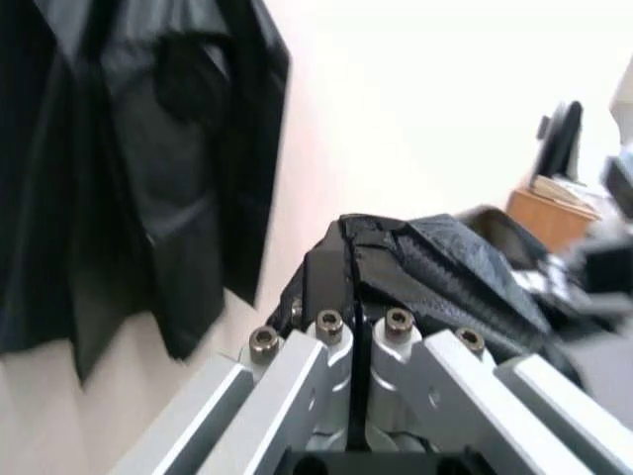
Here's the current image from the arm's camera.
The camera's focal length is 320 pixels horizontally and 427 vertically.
The distance between the camera and the garbage bag @ (426, 267) comes out to 0.127 m.
From the point at (409, 202) to the garbage bag @ (426, 267) it is 0.784 m.
Looking through the camera, the point at (253, 250) is about 0.392 m away.
